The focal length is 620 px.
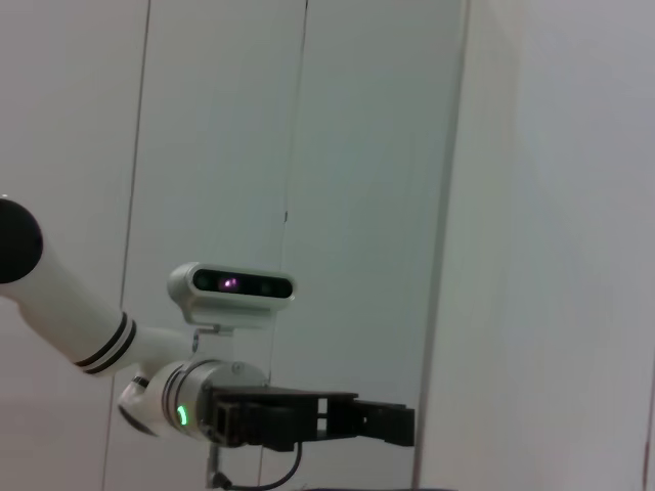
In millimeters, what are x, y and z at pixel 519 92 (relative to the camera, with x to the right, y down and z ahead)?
(258, -217, 871)

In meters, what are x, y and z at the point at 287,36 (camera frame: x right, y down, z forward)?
(-0.087, -0.387, 1.139)

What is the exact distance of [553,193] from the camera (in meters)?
0.758

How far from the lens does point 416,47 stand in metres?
1.149

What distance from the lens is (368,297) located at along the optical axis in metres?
1.162

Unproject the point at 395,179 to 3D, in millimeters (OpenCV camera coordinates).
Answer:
(114, -127, 1157)

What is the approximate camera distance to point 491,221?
3.105 feet

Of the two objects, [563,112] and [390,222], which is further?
[390,222]

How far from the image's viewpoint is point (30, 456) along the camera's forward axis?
1.170 m

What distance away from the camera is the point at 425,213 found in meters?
1.162

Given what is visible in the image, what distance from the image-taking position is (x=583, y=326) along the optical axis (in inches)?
26.62

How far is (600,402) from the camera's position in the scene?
2.096 feet

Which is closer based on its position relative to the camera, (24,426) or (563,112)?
(563,112)

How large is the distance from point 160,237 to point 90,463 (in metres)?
0.451

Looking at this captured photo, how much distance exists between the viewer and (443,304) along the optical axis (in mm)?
1136

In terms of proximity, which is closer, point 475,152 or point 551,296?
point 551,296

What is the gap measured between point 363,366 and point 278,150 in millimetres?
434

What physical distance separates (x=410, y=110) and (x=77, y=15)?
62.2 centimetres

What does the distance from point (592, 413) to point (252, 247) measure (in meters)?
0.674

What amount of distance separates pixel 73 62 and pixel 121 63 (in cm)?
8.3

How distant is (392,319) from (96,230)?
566mm
